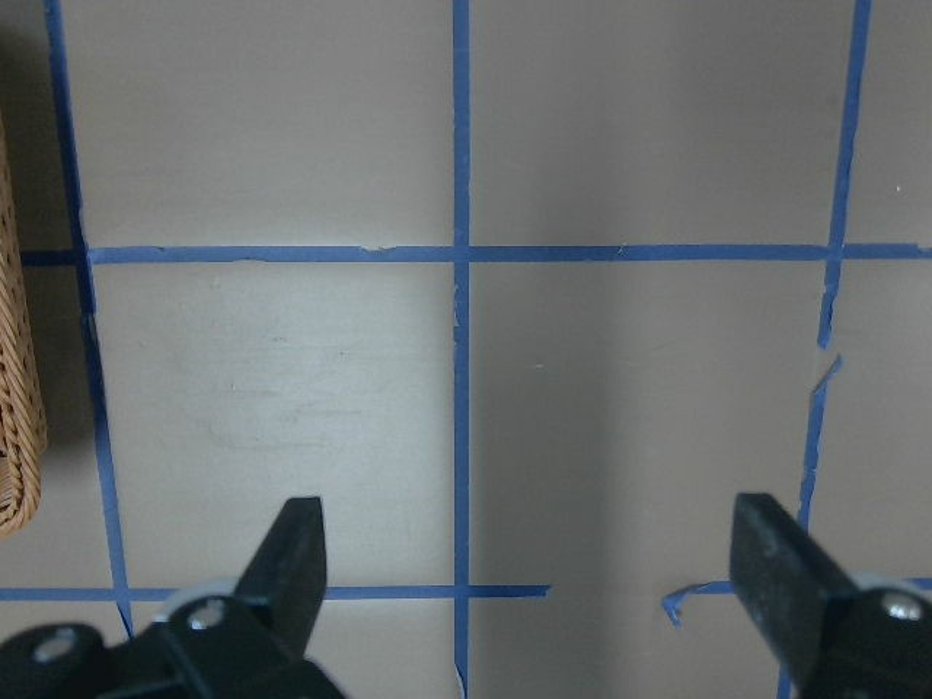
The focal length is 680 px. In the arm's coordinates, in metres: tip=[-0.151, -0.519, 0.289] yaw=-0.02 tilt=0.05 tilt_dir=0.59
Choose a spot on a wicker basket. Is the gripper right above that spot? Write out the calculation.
Wicker basket: pixel (21, 401)
Going straight down, the gripper lands at: (488, 327)
Error right in the picture: about -0.265 m
Error up in the picture: about -0.025 m
Picture right, in the arm's axes = (cos(yaw), sin(yaw)) = (cos(-0.02), sin(-0.02)) = (1.000, -0.020)
Picture up, in the arm's axes = (-sin(yaw), cos(yaw)) = (0.020, 1.000)
Move = error right * picture right + error up * picture up = -0.265 * (1.000, -0.020) + (-0.025) * (0.020, 1.000) = (-0.266, -0.020) m
Target = tip + move = (-0.151, -0.519) + (-0.266, -0.020) = (-0.417, -0.539) m
Length of the move = sqrt((-0.266)^2 + (-0.020)^2) = 0.267 m
Lined up (within 0.02 m)? 0.267 >= 0.02, so no
